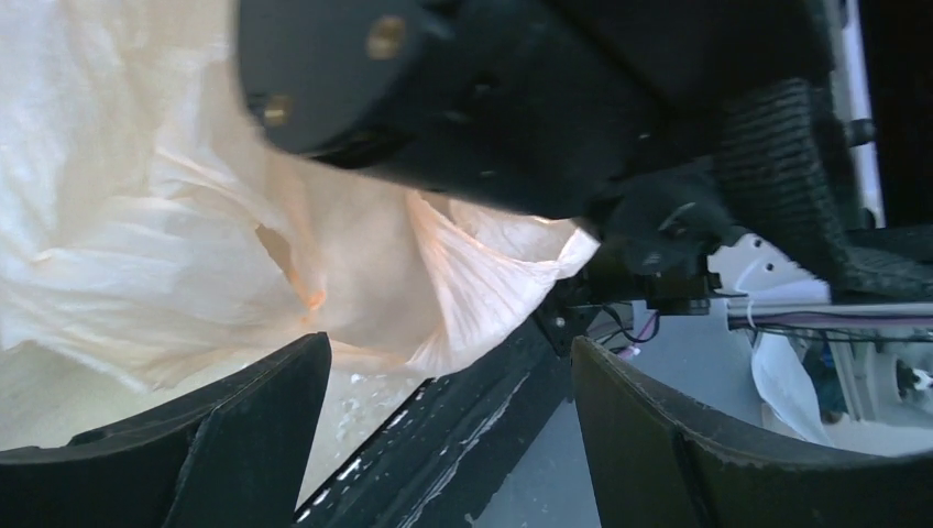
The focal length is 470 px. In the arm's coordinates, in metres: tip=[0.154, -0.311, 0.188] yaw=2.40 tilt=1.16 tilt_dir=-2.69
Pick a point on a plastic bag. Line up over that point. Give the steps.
Plastic bag: pixel (364, 255)
Where the gripper would land: (266, 348)
Gap right in the image ≈ 0.062 m
Gap up in the image ≈ 0.065 m
Image right, in the arm's axes = (cos(yaw), sin(yaw)) = (cos(2.40), sin(2.40)) = (-0.737, 0.675)
Image up, in the arm's axes = (-sin(yaw), cos(yaw)) = (-0.675, -0.737)
Move = gap right × image right + gap up × image up = 0.062 × (-0.737, 0.675) + 0.065 × (-0.675, -0.737) = (-0.090, -0.006) m
Goal = tip + move = (0.154, -0.311) + (-0.090, -0.006) = (0.064, -0.317) m
Distance to move = √((-0.090)² + (-0.006)²) = 0.090 m
Already lined up (within 0.02 m)? 0.090 ≥ 0.02, so no
